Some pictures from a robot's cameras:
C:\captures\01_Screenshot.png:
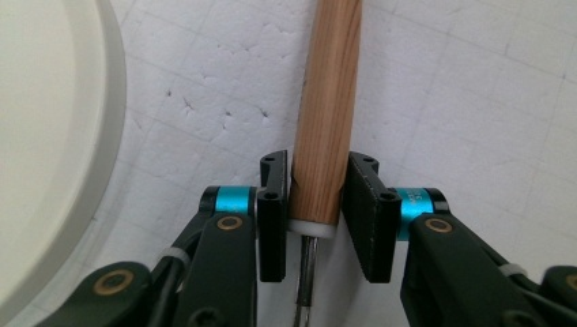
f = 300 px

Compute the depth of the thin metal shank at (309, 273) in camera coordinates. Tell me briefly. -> It's 8.5 cm away.
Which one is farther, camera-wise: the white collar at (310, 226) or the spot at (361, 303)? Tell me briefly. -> It's the spot at (361, 303).
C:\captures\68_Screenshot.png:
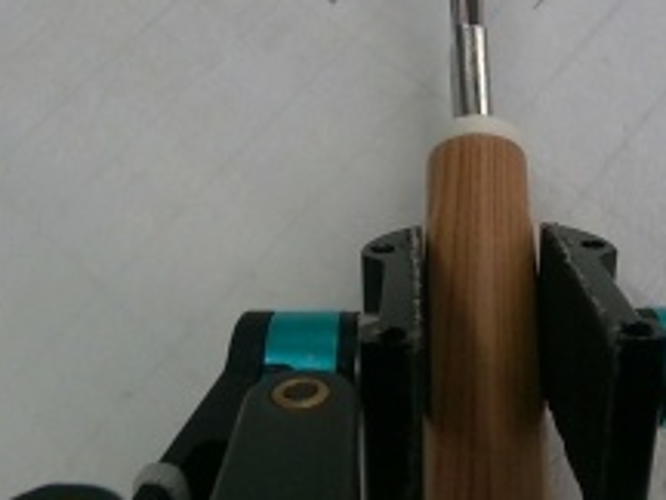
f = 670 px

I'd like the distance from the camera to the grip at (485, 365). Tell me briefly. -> 8.2 cm or so.
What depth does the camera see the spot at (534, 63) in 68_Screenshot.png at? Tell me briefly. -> Approximately 13.0 cm.
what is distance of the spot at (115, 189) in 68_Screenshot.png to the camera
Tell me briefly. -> Its depth is about 13.7 cm.
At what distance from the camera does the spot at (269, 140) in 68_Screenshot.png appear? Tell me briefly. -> 13.5 cm, roughly.
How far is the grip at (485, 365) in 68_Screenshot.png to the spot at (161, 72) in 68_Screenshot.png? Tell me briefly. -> 9.9 cm or so.
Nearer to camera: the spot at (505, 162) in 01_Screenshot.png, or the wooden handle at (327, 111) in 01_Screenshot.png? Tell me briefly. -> Closer: the wooden handle at (327, 111) in 01_Screenshot.png
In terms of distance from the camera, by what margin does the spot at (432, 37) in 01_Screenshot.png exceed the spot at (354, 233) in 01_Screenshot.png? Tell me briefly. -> Estimated 3.6 cm.
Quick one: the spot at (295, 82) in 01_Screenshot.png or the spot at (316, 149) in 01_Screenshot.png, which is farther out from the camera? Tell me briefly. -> The spot at (295, 82) in 01_Screenshot.png is further.
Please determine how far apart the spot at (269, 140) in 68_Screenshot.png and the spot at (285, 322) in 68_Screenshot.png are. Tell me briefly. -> 6.5 cm
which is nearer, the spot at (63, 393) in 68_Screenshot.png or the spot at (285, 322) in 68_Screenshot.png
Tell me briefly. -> The closer one is the spot at (285, 322) in 68_Screenshot.png.
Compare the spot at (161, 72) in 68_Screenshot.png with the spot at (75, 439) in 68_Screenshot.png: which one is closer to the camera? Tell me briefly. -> That would be the spot at (75, 439) in 68_Screenshot.png.
